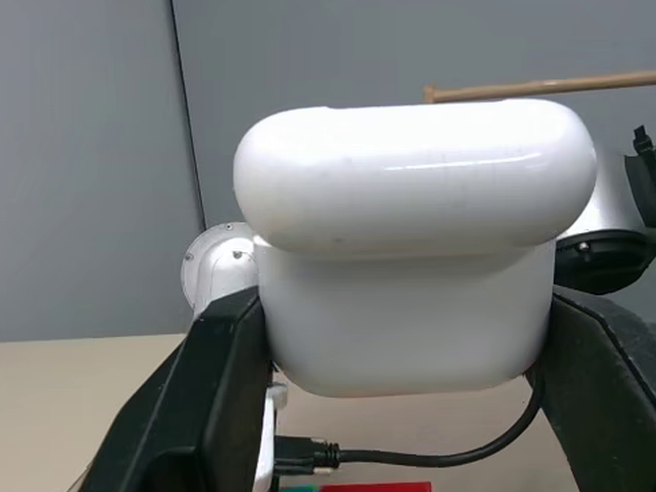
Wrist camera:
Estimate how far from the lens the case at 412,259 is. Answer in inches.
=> 3.2
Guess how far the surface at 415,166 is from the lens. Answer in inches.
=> 2.7
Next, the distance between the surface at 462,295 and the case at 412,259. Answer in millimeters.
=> 10
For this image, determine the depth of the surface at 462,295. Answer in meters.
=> 0.082
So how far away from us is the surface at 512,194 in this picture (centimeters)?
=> 6.9
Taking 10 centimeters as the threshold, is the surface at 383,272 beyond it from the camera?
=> no
